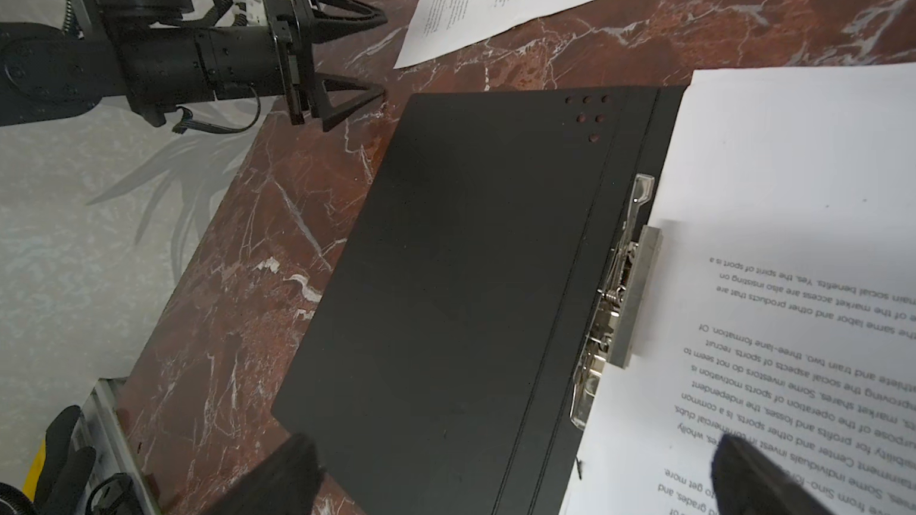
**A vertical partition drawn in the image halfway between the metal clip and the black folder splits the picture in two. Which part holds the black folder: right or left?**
Left

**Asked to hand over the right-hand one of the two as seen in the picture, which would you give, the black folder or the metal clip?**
The metal clip

